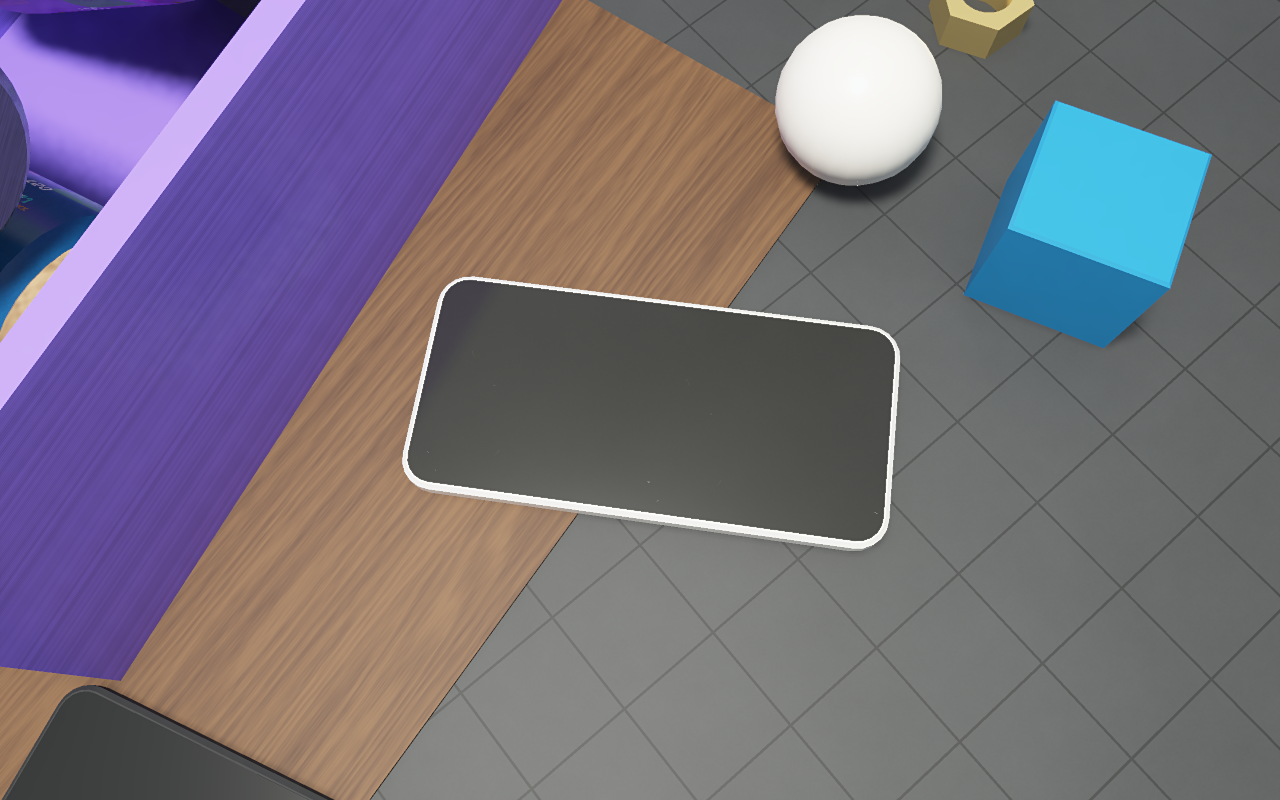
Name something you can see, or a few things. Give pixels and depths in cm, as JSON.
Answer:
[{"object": "ball", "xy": [858, 100], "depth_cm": 32.5}]

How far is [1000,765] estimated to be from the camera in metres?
0.309

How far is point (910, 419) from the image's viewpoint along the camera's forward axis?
34.6 centimetres

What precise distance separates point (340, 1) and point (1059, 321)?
25.1cm

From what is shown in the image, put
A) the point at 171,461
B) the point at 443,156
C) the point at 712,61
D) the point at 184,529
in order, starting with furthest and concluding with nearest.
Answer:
the point at 712,61 > the point at 443,156 > the point at 184,529 > the point at 171,461

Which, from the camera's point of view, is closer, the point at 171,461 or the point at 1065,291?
the point at 171,461

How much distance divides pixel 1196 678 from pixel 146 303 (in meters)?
0.324

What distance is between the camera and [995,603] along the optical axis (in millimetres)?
325

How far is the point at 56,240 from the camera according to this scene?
29.0 cm

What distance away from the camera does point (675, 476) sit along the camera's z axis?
0.331 metres

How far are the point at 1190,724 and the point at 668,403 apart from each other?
0.625 ft

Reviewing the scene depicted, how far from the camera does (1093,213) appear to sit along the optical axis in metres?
0.313

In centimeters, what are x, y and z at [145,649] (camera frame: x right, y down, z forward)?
(-15.9, 8.0, 32.4)

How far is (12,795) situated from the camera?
303 millimetres

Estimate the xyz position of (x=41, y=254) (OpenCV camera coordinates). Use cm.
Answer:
(-17.0, -4.1, 28.6)

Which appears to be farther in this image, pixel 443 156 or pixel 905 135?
pixel 443 156

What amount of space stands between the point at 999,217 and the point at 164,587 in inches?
11.88

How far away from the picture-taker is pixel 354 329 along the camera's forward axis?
0.359 metres
